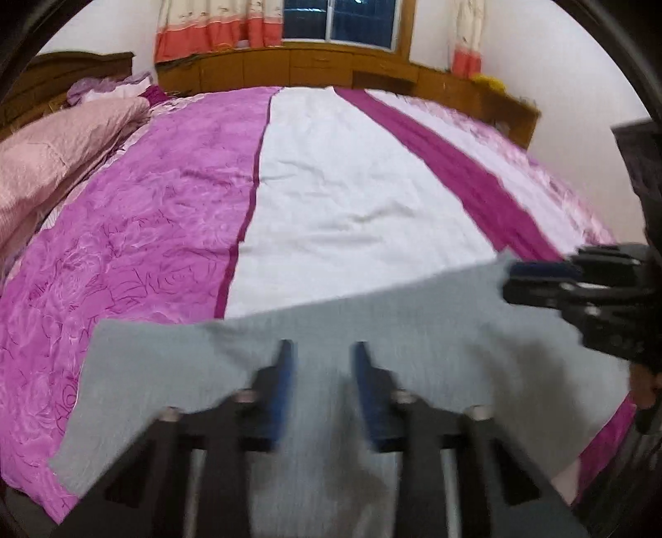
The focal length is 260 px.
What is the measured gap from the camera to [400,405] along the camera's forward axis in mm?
76

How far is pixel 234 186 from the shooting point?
0.308m

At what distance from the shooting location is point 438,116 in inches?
30.48

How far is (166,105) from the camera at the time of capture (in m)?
0.881

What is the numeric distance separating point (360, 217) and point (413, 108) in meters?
0.928

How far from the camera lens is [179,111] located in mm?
692

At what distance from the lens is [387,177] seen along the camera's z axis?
33.8 cm

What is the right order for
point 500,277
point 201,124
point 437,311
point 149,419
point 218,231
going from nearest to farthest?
point 149,419 → point 437,311 → point 500,277 → point 218,231 → point 201,124

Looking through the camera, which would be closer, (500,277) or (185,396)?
(185,396)

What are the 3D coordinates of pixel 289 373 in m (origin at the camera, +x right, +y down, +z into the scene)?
(-0.013, 0.039, 0.104)

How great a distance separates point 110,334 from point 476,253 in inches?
13.93

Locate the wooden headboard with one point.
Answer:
[62, 70]

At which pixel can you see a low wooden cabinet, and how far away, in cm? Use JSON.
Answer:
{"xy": [331, 70], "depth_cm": 154.4}

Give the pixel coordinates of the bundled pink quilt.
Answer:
(54, 165)

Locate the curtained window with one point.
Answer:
(339, 20)

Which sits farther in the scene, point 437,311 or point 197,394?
point 437,311

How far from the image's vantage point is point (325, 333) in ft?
0.529

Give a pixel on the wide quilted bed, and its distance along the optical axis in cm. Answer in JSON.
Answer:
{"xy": [352, 198], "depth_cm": 29.1}

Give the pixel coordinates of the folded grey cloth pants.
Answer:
(376, 349)

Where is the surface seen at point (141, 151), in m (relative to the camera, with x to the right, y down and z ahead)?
(-0.412, -0.304, 0.417)

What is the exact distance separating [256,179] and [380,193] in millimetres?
167

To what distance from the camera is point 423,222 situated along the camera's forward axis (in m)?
0.271

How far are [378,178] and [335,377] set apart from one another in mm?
286
